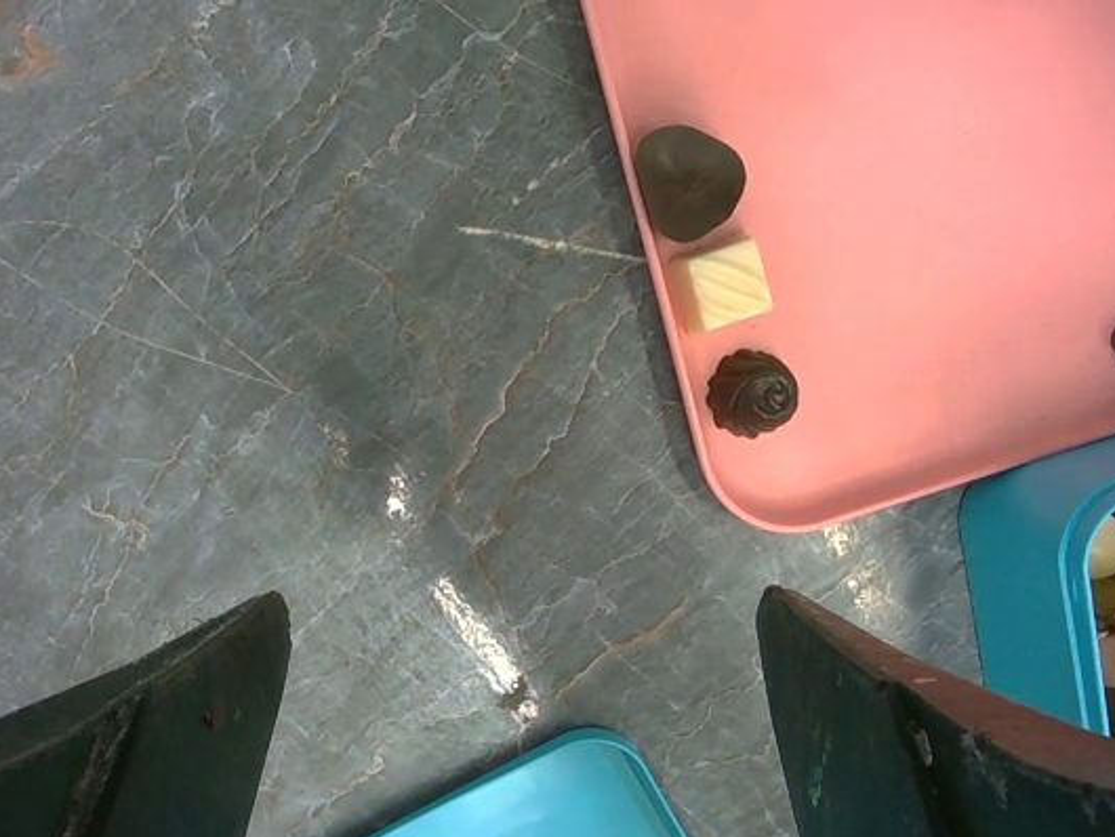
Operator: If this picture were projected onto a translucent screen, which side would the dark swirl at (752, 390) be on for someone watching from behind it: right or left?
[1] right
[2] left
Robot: [2]
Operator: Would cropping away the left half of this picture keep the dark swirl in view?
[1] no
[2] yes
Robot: [2]
